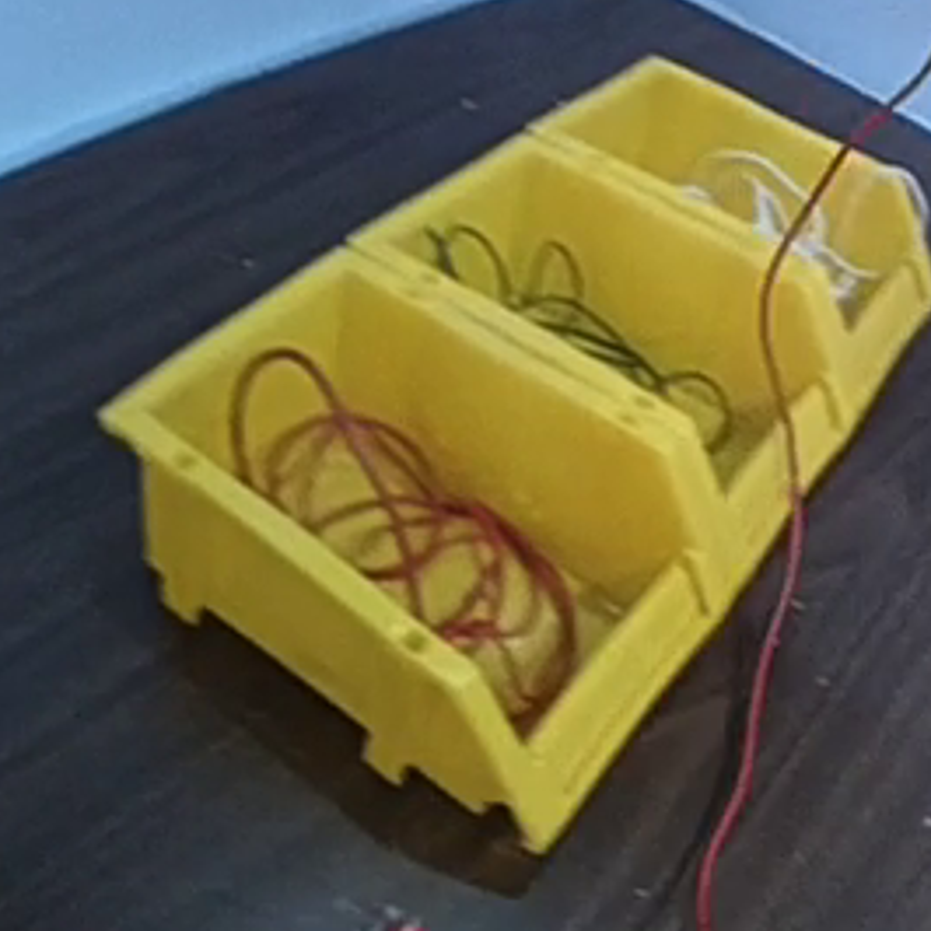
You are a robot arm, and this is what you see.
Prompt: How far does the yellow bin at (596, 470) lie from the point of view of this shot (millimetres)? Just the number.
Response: 387

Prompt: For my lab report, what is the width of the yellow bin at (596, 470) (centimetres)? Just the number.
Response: 13.1

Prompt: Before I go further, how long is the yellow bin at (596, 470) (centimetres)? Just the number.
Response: 18.4

